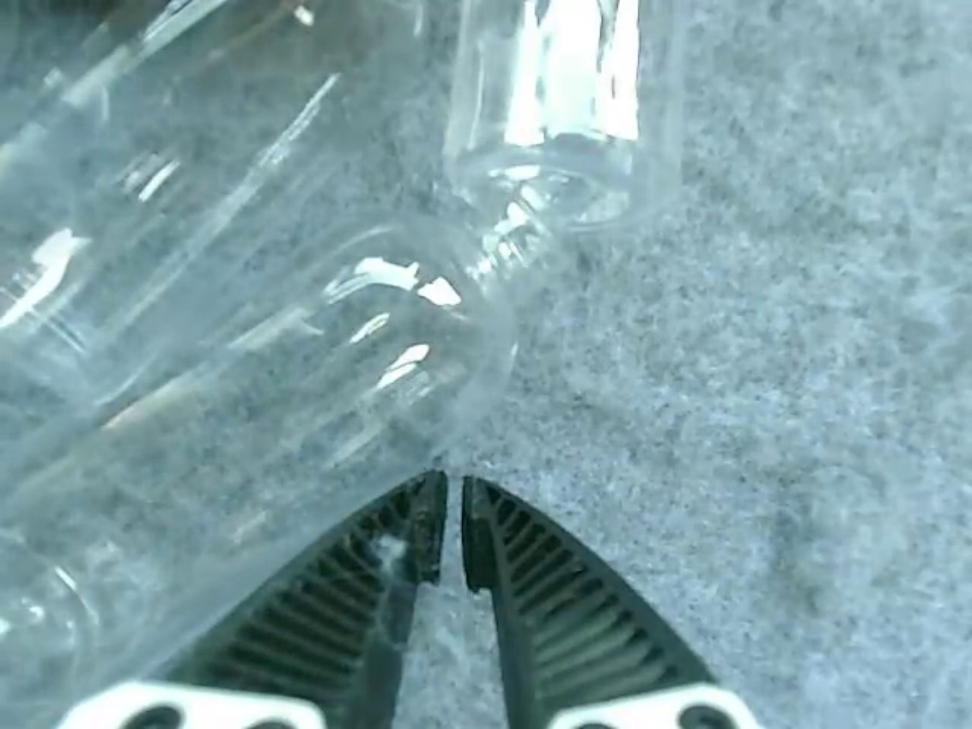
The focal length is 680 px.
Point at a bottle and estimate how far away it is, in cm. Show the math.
Location: (565, 110)
Endpoints: (449, 110), (680, 118)
Span in pixels = sqrt((680 - 449)**2 + (118 - 110)**2) = 231 px
True span ~ 4.9 cm
Distance = focal length * true span / span in pixels = 680 * 4.9 / 231 = 14.4 cm
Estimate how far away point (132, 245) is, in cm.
13.5
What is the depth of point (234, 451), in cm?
13.1
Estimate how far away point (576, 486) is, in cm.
13.5
